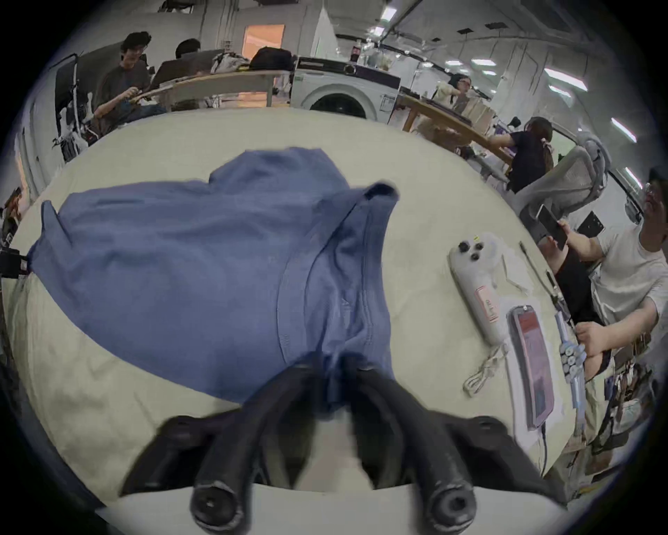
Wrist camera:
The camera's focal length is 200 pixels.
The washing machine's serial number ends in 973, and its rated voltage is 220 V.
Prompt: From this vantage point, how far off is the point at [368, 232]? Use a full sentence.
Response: As far as I can tell, the point at [368, 232] is 14.5 centimetres from the camera.

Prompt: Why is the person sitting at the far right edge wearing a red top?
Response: The person at the far right edge is wearing a white top, not a red one.

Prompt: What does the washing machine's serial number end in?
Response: 973

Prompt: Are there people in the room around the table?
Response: Yes, several people are sitting around the room.

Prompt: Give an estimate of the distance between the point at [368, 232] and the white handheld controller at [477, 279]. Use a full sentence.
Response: The segment joining the point at [368, 232] and the white handheld controller at [477, 279] has a length of 13.7 centimetres.

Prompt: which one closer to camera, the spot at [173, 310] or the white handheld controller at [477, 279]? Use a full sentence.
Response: When the spot at [173, 310] and the white handheld controller at [477, 279] are compared by distance to the camera, the closer is the spot at [173, 310].

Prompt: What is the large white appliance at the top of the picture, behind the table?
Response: It is a front-loading washing machine.

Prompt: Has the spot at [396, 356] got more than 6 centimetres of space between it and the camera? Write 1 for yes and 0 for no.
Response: 1

